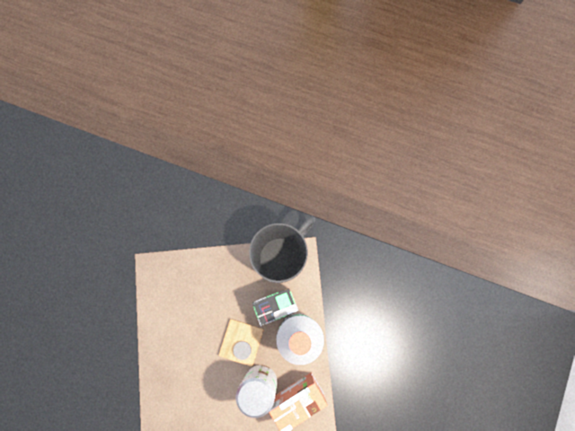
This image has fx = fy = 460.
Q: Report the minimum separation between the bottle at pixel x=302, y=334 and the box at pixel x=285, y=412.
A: 31 millimetres
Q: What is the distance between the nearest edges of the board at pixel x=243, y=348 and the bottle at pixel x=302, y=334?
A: 26 millimetres
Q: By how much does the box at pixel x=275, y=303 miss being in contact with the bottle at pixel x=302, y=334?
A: 5 millimetres
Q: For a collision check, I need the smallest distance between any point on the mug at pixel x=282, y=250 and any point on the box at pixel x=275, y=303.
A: 10 millimetres
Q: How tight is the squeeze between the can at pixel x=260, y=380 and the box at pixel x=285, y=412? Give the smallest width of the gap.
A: 4 millimetres
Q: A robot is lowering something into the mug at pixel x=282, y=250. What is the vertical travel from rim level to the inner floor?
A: 105 millimetres
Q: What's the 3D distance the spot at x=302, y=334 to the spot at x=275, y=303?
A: 102 millimetres
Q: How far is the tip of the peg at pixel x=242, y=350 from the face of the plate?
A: 10 millimetres
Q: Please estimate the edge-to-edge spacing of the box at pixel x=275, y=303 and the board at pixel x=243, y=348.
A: 10 millimetres
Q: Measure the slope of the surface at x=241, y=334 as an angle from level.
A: 0°
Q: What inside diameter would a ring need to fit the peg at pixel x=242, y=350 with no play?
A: 29 millimetres
